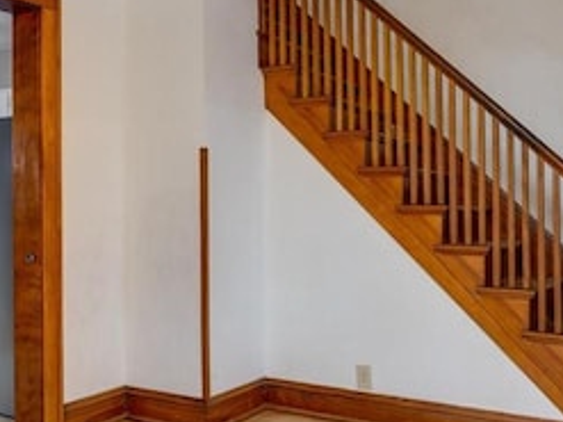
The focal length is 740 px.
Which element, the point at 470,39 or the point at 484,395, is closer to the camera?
the point at 484,395

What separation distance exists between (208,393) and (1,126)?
1.84 m

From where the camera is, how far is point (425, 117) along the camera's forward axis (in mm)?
3868

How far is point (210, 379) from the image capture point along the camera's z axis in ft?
12.4

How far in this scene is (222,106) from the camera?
3.91m

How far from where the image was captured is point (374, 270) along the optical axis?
3914 mm

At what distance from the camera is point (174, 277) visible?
3.85 meters

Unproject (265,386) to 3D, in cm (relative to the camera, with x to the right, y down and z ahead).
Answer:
(-10, 100, 423)

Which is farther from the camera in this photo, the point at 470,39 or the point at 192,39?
the point at 470,39

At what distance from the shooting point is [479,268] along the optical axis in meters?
3.64

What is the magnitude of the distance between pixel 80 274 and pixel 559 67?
291 cm

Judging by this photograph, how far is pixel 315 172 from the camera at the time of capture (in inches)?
161

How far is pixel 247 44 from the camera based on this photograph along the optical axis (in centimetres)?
414

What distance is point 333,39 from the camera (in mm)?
4257

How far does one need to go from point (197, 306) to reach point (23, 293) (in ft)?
2.84

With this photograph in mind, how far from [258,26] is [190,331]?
1.78 metres

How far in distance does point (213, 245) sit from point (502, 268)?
1483mm

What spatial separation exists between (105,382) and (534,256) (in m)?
2.41

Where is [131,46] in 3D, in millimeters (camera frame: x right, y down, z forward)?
(-826, -894, 3977)

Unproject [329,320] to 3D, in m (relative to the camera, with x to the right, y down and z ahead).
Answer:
(0.25, 0.60, 4.07)
